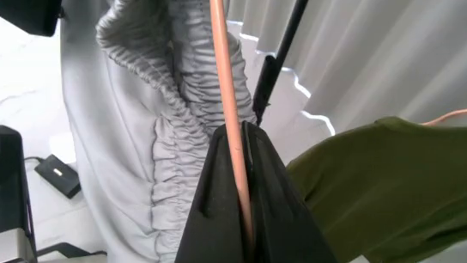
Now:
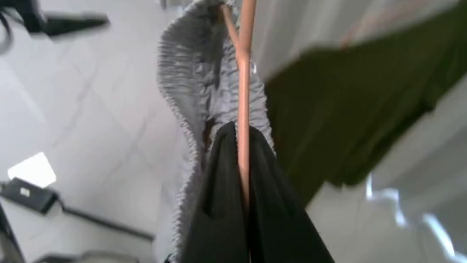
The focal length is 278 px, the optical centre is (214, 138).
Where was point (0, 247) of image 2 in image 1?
[17, 244]
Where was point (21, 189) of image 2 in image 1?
[54, 169]
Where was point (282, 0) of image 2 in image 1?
[351, 38]
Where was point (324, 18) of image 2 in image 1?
[394, 66]
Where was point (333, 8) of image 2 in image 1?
[407, 57]
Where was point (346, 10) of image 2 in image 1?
[421, 63]
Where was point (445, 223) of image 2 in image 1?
out of view
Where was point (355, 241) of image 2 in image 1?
out of view
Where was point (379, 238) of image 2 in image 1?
out of view
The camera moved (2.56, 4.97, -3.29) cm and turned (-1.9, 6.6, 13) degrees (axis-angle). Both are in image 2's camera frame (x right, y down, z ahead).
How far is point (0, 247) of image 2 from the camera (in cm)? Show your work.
Match in image 1: (17, 244)
Lens distortion: small
Corrected for the turn = (17, 244) rotated by (1.9, -6.6, -13) degrees = (0, 291)
Parallax in y = 291 - 247 = 44 px
Pixels from centre = 291 - 138 = 153 px
Depth = (focal length × move down - pixels from centre × move ahead) / parallax = (278 × 4.97 - 153 × (-3.29)) / 44 = (1381.66 - (-503.37)) / 44 = 1885.03 / 44 = 42.8 cm
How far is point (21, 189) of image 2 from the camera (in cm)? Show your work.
Match in image 1: (54, 169)
Lens distortion: small
Corrected for the turn = (54, 169) rotated by (1.9, -6.6, -13) degrees = (21, 203)
Parallax in y = 203 - 189 = 14 px
Pixels from centre = 203 - 138 = 65 px
Depth = (focal length × move down - pixels from centre × move ahead) / parallax = (278 × 4.97 - 65 × (-3.29)) / 14 = (1381.66 - (-213.85)) / 14 = 1595.51 / 14 = 114.0 cm
